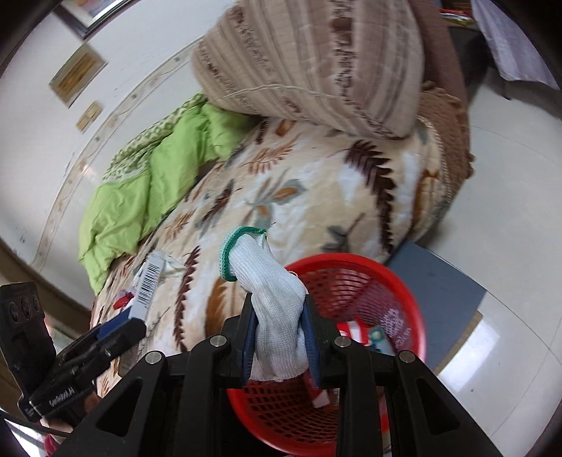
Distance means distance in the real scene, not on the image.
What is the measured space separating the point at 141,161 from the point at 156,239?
37.7 centimetres

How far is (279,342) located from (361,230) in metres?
0.218

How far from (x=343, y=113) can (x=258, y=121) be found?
0.606 meters

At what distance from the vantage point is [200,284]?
34.4 cm

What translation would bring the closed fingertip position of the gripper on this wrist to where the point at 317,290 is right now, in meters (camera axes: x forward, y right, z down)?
(0.136, 0.049, 0.024)

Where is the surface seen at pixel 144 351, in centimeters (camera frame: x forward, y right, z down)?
(33.5, -26.7, 21.9)

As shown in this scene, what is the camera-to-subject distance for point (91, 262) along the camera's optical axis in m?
0.751

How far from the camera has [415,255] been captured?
0.328 metres

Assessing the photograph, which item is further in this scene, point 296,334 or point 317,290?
point 317,290

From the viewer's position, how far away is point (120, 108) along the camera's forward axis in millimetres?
731

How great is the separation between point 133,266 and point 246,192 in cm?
55.8

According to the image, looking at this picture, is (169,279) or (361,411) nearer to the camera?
(361,411)

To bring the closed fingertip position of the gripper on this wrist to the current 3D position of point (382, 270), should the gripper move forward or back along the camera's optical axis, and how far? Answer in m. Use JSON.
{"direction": "forward", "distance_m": 0.051}

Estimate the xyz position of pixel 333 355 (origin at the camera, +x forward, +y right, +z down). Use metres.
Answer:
(0.071, 0.021, 0.042)

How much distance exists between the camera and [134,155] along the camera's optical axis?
779 mm

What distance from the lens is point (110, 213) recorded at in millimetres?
691

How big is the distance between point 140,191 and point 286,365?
88.5 centimetres

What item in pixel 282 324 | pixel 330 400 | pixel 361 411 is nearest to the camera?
pixel 361 411

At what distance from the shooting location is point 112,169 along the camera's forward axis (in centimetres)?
77.9

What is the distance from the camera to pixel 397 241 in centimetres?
31.9

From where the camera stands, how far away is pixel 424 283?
0.293 metres

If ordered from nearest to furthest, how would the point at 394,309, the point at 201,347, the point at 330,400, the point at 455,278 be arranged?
the point at 201,347
the point at 394,309
the point at 330,400
the point at 455,278

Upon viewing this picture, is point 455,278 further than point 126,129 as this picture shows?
No

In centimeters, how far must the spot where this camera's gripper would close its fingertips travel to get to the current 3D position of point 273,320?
3.0

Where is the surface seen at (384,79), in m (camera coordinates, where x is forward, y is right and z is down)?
(0.179, 0.128, -0.195)

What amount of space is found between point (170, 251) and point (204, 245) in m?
0.180

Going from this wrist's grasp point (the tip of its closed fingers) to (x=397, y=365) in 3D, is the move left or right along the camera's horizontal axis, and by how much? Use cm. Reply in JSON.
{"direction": "right", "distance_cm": 4.2}
